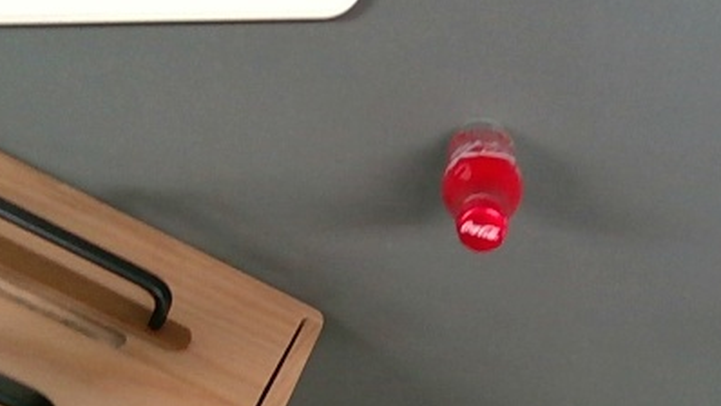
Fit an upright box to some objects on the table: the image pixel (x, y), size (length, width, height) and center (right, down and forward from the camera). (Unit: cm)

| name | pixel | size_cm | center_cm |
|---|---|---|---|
| red coca-cola bottle | [482, 178] | [4.8, 4.2, 18.5] | [8.0, -2.1, 45.7] |

